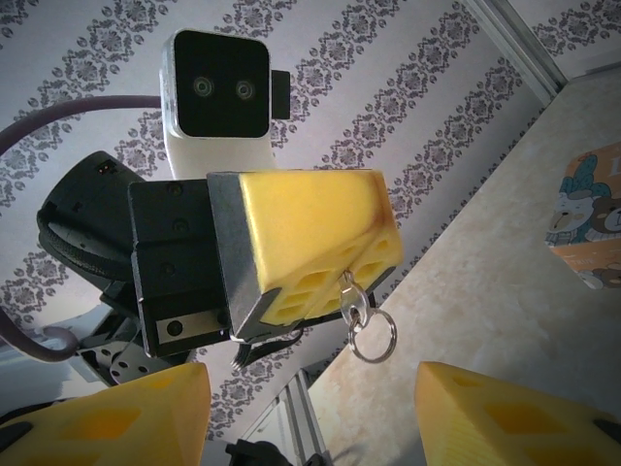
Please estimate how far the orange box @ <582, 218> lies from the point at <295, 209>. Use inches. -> approximately 14.2 in
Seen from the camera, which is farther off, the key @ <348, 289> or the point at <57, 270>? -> the point at <57, 270>
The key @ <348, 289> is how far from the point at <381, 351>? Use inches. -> approximately 19.7 in
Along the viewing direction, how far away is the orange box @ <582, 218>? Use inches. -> approximately 13.9 in
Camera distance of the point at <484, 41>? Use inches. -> approximately 27.5 in
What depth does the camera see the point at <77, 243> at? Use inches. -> approximately 8.3 in
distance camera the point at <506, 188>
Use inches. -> approximately 23.9 in
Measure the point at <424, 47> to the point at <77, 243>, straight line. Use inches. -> approximately 26.5 in
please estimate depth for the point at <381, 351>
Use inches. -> approximately 23.0 in
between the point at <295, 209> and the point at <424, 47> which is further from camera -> the point at <424, 47>
